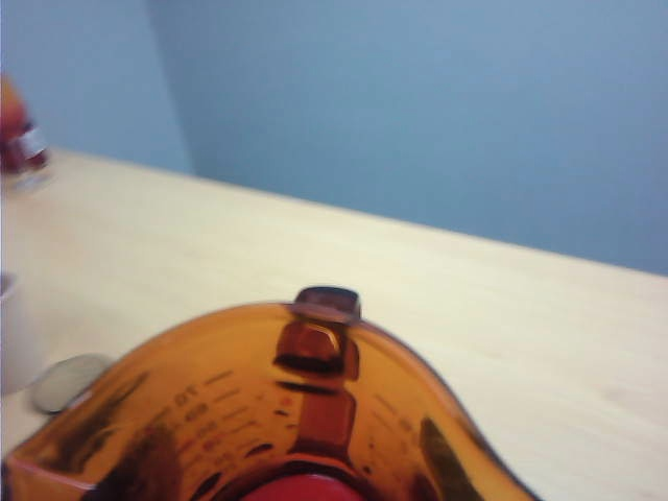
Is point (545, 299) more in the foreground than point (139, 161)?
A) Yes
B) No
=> A
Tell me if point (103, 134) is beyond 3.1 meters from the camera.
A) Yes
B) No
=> B
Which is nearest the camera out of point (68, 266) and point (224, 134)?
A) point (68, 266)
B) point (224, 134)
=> A
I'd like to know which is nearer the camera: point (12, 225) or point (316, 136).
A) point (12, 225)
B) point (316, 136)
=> A
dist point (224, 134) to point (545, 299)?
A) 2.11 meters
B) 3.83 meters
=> A
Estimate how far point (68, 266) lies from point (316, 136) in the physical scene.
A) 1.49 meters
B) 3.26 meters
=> A
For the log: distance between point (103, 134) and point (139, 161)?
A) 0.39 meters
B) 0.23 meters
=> B
